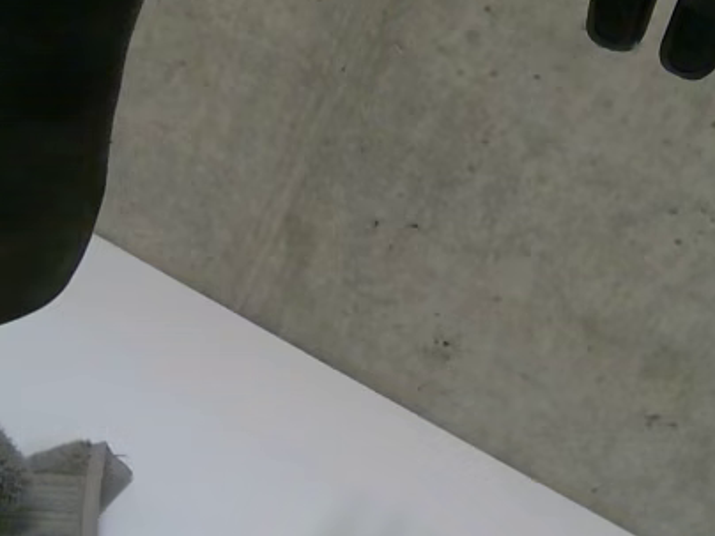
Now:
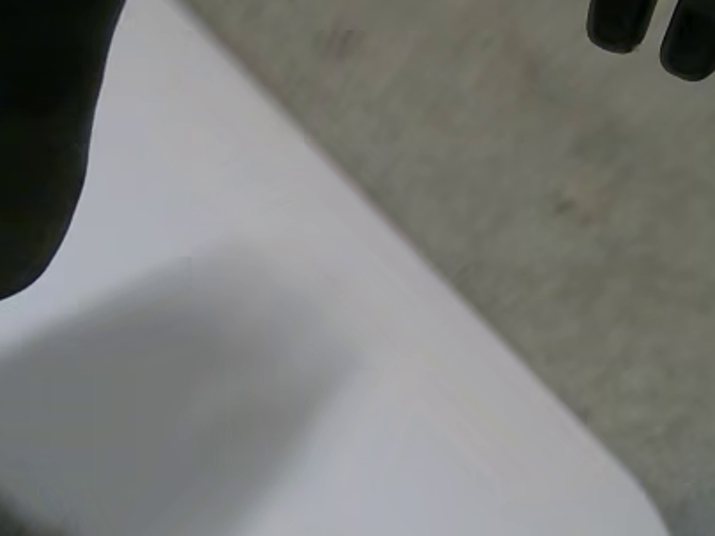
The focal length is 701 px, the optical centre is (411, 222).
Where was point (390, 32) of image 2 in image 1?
[400, 342]
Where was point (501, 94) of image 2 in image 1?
[504, 364]
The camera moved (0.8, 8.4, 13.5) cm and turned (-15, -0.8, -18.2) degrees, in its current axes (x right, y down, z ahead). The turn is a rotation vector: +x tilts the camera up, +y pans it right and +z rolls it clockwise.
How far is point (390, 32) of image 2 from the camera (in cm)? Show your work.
Same point in image 1: (400, 342)
Lens distortion: small
Corrected for the turn = (400, 342) rotated by (15, 0.8, 18.2) degrees = (402, 152)
Disparity in y = 152 - 32 = 120 px
Pixels from centre = 152 - 222 = -70 px
Depth = (focal length * move down - pixels from centre * move ahead) / disparity = (701 * 8.4 - (-70) * 13.5) / 120 = (5888.4 - (-945)) / 120 = 6833.4 / 120 = 56.9 cm
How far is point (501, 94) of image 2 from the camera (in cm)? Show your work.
Same point in image 1: (504, 364)
Lens distortion: small
Corrected for the turn = (504, 364) rotated by (15, 0.8, 18.2) degrees = (492, 205)
Disparity in y = 205 - 94 = 111 px
Pixels from centre = 205 - 222 = -17 px
Depth = (focal length * move down - pixels from centre * move ahead) / disparity = (701 * 8.4 - (-17) * 13.5) / 111 = (5888.4 - (-229.5)) / 111 = 6117.9 / 111 = 55.1 cm
